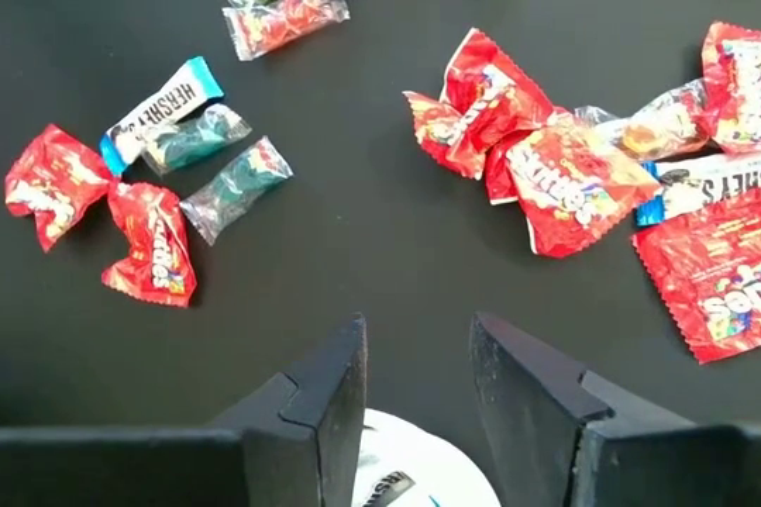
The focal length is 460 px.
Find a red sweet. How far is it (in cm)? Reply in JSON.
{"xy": [151, 275], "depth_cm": 29.2}
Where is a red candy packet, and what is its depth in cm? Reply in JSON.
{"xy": [733, 254], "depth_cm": 22.3}
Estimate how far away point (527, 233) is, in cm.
26.0
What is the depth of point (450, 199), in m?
0.27
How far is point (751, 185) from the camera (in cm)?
22.5
